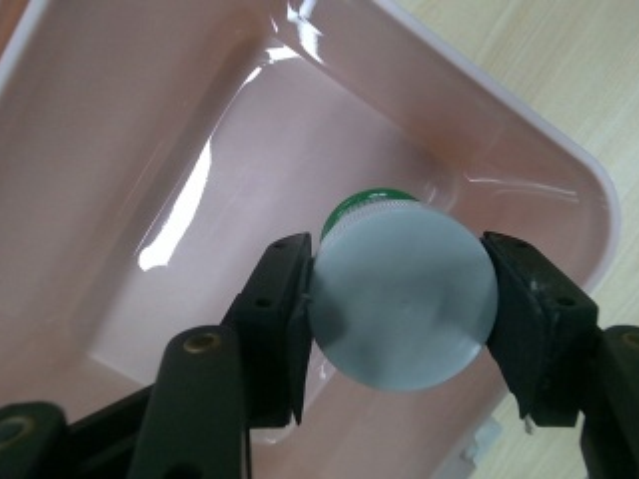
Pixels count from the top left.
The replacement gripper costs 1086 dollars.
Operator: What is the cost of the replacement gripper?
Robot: 1086 dollars
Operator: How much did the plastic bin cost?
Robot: The photo can't tell me that.
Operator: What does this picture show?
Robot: A black gripper holds a round container with a pale lid over a pinkish plastic bin on a light wood-grain surface.
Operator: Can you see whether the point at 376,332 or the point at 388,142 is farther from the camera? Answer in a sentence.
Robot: Between the point at 388,142 and the point at 376,332, the one that lies farther from the camera is the point at 388,142.
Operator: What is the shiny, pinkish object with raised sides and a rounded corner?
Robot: It is a plastic bin or tray.
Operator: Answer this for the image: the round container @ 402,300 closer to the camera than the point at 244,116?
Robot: Yes.
